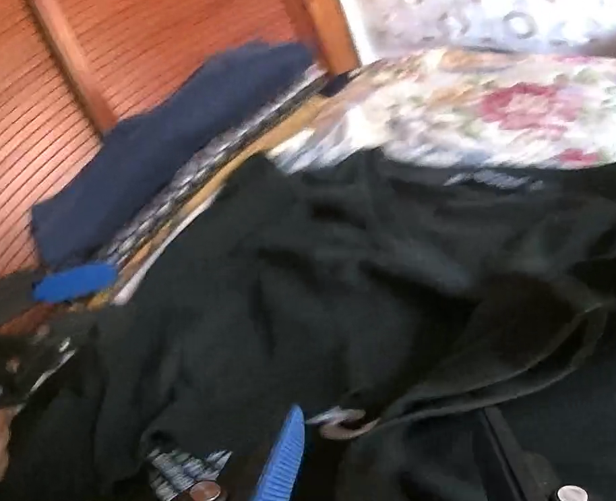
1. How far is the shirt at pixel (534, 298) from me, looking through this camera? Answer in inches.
Looks like 5 in.
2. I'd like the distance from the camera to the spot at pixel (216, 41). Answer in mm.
Around 986 mm.
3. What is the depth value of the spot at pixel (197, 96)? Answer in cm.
Around 30 cm.
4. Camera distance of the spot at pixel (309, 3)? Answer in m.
1.16 m from the camera.
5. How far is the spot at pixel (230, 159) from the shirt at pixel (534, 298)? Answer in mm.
Straight line: 265 mm.
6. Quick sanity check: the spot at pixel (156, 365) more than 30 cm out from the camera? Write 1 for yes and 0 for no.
0
